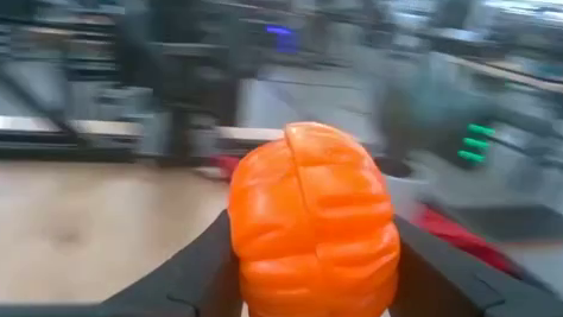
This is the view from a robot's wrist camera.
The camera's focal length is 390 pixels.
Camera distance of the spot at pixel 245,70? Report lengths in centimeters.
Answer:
Approximately 35.2 cm.
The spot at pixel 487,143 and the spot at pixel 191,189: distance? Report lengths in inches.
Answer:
I'd say 131.5 in.
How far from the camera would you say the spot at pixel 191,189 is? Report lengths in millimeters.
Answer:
The spot at pixel 191,189 sits about 554 mm away.
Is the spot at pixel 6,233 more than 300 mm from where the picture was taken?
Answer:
yes
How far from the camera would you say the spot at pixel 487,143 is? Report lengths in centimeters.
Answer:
Roughly 330.7 cm from the viewpoint.
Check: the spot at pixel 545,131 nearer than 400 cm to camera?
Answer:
yes
